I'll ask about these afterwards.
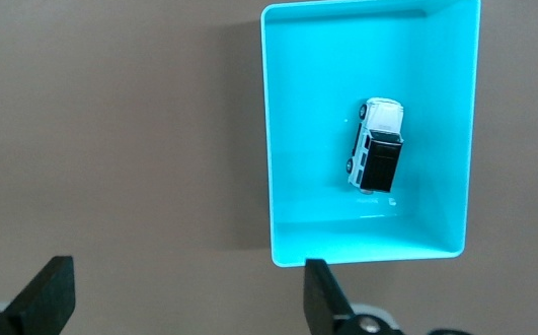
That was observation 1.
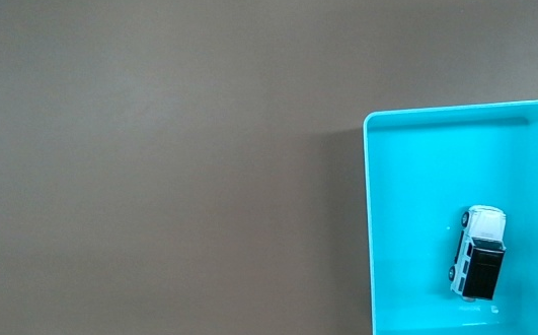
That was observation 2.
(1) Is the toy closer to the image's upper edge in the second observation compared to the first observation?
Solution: no
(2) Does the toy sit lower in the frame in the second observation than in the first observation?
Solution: yes
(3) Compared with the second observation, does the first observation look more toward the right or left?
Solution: right
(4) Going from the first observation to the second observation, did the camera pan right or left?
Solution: left
